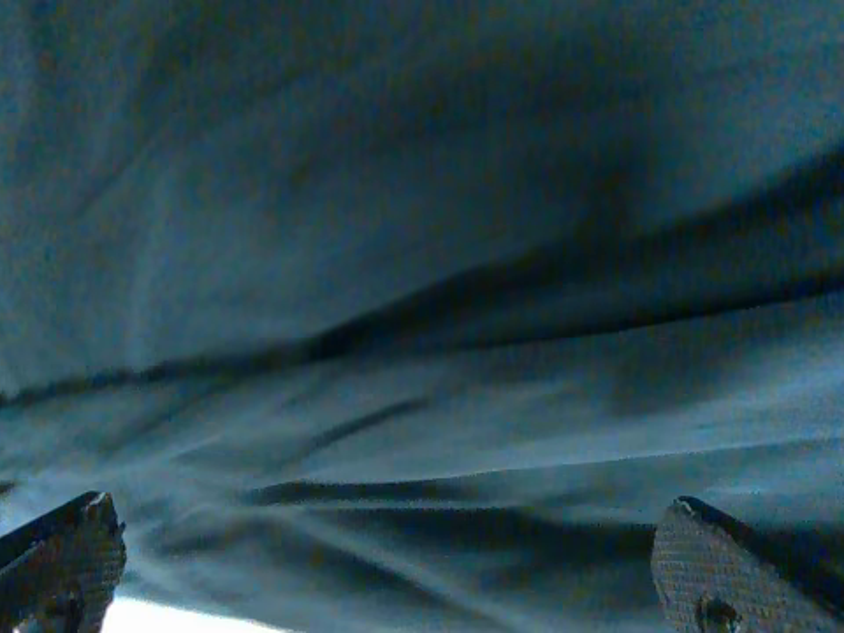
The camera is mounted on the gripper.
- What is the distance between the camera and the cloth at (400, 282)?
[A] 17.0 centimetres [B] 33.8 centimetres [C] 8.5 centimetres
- A
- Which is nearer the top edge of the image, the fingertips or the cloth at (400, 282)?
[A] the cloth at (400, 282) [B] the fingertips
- A
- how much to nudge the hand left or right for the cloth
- Right 0.3 centimetres
